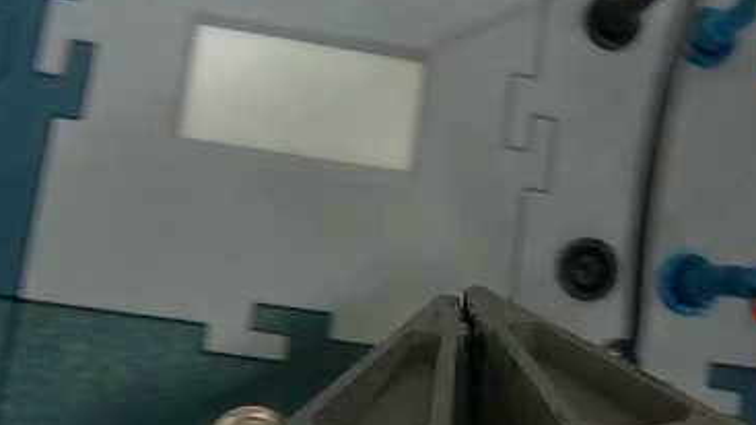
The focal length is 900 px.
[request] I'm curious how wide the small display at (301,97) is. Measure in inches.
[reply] Close to 0.9 in.
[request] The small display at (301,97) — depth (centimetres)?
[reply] Close to 18.4 cm.
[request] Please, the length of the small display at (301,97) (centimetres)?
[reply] 4.9 cm.
